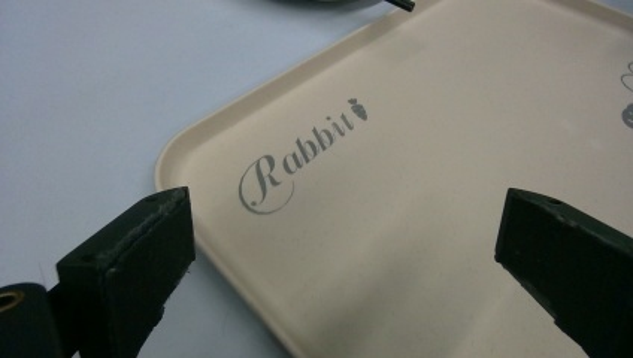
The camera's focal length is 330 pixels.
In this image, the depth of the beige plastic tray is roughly 17.7cm.
